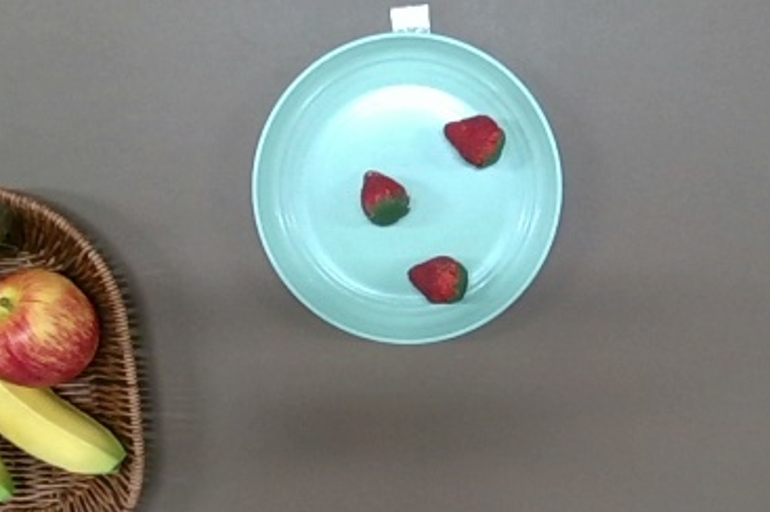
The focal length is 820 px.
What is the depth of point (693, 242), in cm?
54.8
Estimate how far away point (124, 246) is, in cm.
55.4
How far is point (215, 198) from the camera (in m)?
0.547
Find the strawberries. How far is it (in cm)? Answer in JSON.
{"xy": [475, 143], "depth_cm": 50.8}
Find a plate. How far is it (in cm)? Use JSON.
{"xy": [303, 244], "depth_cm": 54.1}
